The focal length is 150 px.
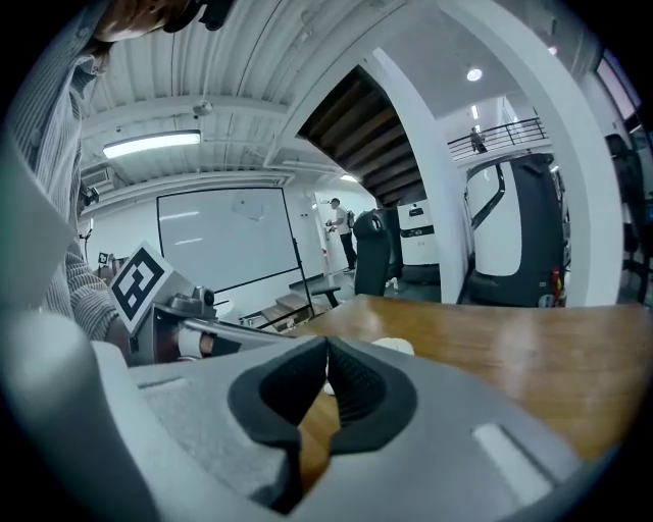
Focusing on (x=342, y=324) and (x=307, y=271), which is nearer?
(x=342, y=324)

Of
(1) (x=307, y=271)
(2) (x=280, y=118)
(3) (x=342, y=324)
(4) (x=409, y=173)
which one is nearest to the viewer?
(3) (x=342, y=324)

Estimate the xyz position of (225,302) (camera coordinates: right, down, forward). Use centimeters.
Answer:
(-158.3, 66.7, 208.6)

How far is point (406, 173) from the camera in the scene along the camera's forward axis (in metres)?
2.226

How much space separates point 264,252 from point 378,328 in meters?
1.237

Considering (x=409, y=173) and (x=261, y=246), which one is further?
(x=409, y=173)

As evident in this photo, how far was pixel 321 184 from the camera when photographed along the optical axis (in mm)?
3607

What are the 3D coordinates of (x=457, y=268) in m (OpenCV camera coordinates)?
(0.962, 0.070, 0.951)

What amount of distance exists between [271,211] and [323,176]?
2.419m

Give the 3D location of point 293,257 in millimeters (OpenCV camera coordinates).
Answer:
(-357, -19, 1545)

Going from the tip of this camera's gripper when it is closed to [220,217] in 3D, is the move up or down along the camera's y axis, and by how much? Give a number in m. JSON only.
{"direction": "up", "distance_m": 0.405}

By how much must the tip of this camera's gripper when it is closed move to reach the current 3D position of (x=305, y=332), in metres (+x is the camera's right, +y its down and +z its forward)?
(-0.064, 0.177, 0.344)

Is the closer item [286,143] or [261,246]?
[261,246]

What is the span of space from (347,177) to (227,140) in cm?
272.9

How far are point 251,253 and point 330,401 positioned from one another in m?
1.310

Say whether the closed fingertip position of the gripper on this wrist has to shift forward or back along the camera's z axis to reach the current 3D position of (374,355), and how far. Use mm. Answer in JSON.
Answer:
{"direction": "back", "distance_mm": 28}

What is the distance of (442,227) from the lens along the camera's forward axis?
2.827 feet

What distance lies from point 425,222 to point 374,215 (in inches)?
38.73

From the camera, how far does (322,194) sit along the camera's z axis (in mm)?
3479

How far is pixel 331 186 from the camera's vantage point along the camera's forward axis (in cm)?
375.9

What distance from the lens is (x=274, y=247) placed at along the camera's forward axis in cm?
142.7

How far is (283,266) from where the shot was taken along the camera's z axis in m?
1.466

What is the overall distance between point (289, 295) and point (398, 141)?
10.393ft

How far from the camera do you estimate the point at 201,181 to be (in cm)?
196.9

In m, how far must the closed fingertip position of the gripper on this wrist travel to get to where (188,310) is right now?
0.119

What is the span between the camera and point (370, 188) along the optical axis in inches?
106.76

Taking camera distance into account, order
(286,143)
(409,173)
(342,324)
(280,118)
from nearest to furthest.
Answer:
(342,324) → (280,118) → (286,143) → (409,173)
